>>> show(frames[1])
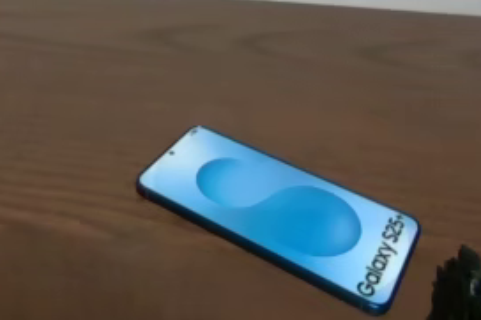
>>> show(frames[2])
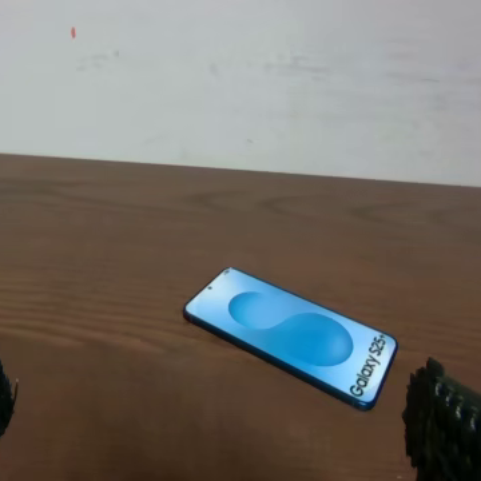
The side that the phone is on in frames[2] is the right.
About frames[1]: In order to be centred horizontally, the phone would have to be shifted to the left.
